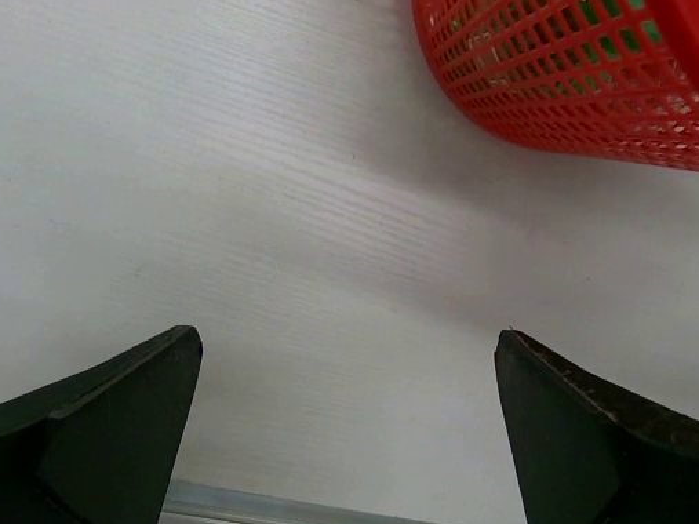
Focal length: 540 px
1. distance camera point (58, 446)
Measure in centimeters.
Point (58, 446) sits about 8.3cm away.
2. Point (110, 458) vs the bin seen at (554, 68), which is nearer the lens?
It's point (110, 458).
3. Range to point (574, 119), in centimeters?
Approximately 20.9cm.
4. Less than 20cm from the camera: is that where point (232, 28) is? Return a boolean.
false
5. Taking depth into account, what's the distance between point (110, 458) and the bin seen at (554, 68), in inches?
About 6.9in apart.
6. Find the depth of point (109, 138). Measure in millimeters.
Looks like 285mm.
